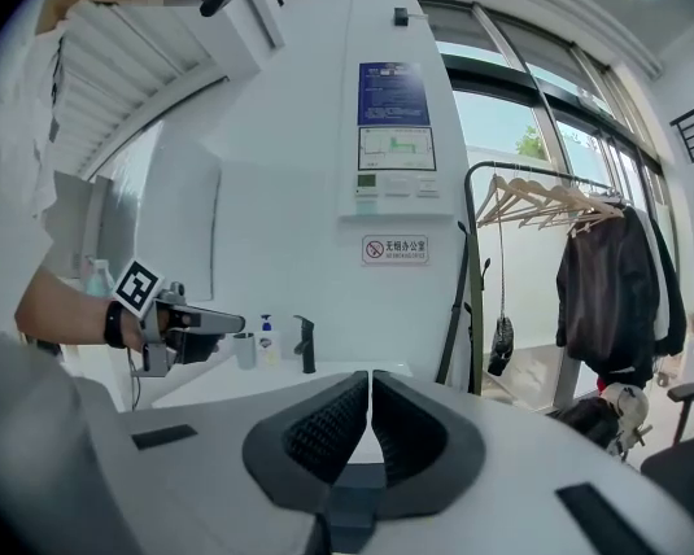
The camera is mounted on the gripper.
Could you estimate how far the point at (350, 119) is from the camera? Answer in a sentence. -> Measured from the camera, the point at (350, 119) is 68.4 centimeters away.
For the log: distance between the point at (444, 377) and the point at (253, 252)? Answer in a sentence. -> In the real scene, the point at (444, 377) and the point at (253, 252) are separated by 90.4 centimeters, point to point.
How far back from the lens is the point at (420, 271)? Answer in a sentence. -> The distance between the camera and the point at (420, 271) comes out to 68.1 centimeters.
Is the point at (411, 311) more than 30 centimeters from where the picture was taken? -> Yes
What's the depth to the point at (253, 252)? Answer in a sentence. -> From where the picture was taken, the point at (253, 252) is about 78.8 centimeters away.
If I'm looking through this camera, how far away is the point at (444, 377)? Answer in a sentence. -> The estimated depth of the point at (444, 377) from the camera is 63.3 centimeters.
The point at (350, 119) from the point at (372, 94), distance? Answer in a sentence. -> The distance from the point at (350, 119) to the point at (372, 94) is 18.1 centimeters.
